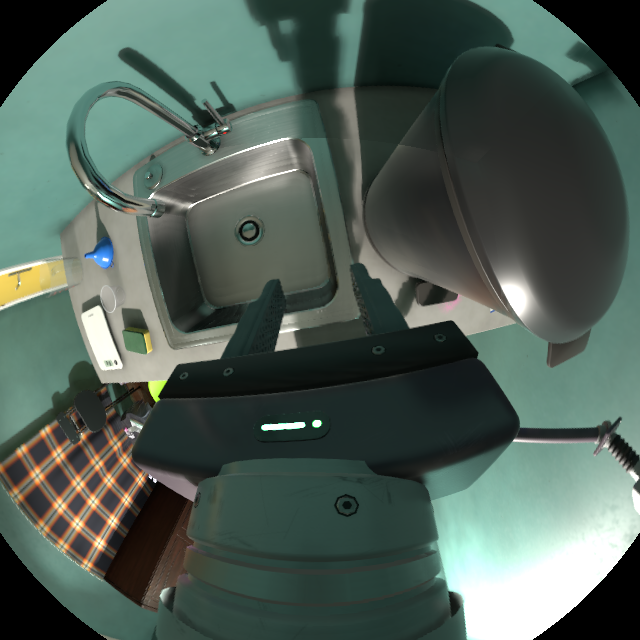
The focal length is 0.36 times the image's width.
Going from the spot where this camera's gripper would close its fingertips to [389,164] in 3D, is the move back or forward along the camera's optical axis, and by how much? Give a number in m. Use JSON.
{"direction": "forward", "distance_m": 0.037}

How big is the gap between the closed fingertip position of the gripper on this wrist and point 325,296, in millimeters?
356

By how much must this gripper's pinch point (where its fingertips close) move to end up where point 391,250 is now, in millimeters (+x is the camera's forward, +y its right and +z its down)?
(133, 107, -73)

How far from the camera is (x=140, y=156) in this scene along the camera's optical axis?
0.36 metres

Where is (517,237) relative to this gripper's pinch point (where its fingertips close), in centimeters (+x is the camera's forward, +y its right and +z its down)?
(-10.2, 10.2, -1.3)

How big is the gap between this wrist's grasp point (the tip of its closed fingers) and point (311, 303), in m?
0.34

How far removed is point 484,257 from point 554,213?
0.171 feet

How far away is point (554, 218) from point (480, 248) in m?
0.05

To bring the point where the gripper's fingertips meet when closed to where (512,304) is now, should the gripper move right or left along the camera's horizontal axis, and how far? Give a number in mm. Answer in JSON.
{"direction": "right", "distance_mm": 117}

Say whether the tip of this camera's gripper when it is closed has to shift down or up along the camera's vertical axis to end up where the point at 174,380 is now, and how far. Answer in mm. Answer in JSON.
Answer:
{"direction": "down", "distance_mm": 51}

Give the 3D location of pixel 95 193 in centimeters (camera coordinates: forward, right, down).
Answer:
(12.6, -22.2, -12.5)

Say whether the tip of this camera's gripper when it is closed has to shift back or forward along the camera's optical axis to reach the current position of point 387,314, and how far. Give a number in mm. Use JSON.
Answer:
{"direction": "back", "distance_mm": 80}

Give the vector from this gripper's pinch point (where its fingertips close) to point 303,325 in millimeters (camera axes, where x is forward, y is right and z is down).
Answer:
(306, -33, 40)

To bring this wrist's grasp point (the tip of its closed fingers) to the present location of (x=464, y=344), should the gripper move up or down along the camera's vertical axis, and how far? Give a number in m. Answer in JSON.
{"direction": "down", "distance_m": 0.036}

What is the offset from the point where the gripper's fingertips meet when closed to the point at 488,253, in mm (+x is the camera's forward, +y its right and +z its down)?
(-87, 92, -7)

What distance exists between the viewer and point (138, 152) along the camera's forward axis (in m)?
0.34

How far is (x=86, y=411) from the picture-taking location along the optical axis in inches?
42.70

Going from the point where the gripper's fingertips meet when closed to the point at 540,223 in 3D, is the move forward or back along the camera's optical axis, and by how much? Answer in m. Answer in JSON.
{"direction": "back", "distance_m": 0.112}

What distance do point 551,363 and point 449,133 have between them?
182mm

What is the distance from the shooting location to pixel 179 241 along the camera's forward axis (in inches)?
21.99
